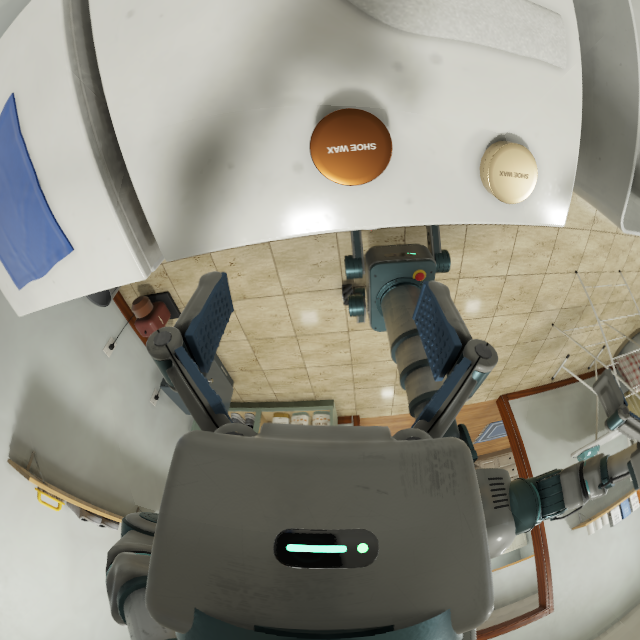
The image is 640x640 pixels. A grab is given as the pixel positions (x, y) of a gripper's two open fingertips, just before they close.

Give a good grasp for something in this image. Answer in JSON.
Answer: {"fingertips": [[313, 168], [386, 122]]}

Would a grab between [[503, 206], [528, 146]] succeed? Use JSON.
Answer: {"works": true}

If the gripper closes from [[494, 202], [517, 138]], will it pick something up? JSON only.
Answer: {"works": true}

